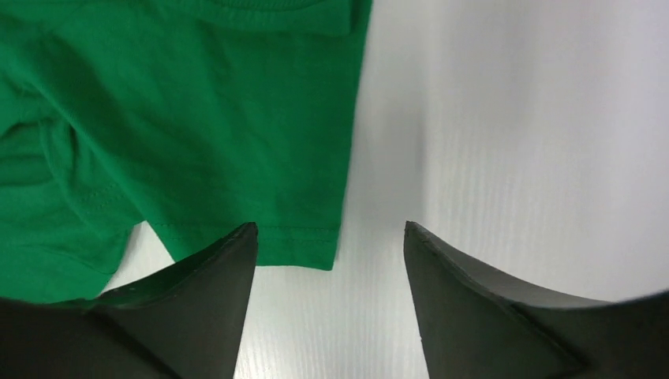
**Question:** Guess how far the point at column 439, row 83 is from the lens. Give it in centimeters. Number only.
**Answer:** 15.9

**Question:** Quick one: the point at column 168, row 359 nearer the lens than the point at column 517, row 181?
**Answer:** Yes

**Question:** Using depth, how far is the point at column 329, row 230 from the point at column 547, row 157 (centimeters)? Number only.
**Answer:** 11.5

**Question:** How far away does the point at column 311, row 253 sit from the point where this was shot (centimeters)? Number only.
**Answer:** 17.8

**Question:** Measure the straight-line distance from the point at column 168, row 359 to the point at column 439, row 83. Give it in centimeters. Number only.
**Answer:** 14.9

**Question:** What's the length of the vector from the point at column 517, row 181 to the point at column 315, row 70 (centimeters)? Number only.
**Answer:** 11.4

